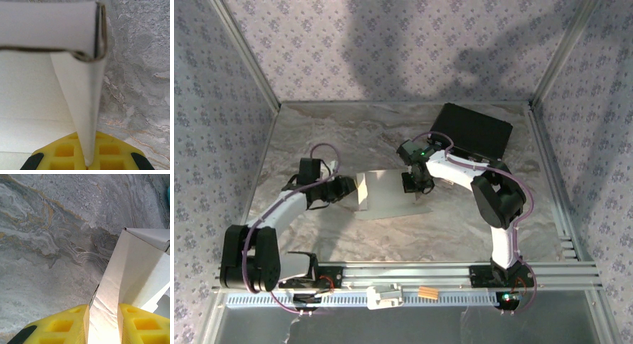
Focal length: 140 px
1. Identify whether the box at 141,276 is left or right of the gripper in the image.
Right
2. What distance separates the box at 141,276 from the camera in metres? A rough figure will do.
0.09 m
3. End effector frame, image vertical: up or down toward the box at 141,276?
Up
